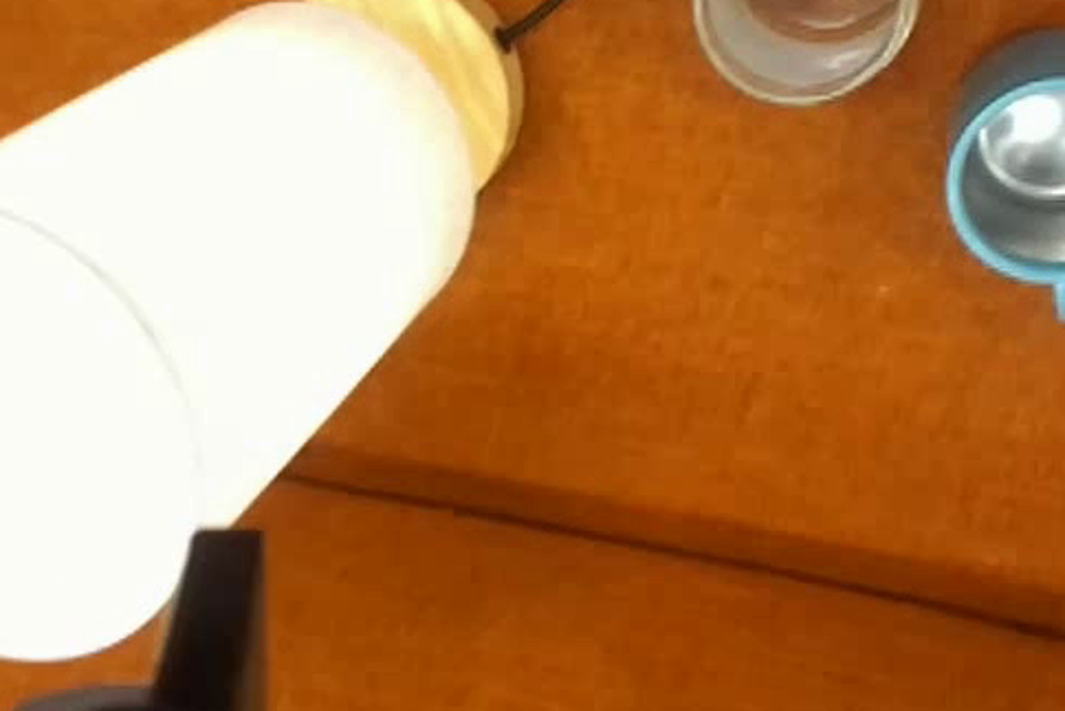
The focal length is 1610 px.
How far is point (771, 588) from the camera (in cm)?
84.8
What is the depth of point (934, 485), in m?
0.803
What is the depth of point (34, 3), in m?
0.861
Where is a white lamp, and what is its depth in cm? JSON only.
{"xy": [71, 337], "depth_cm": 45.0}
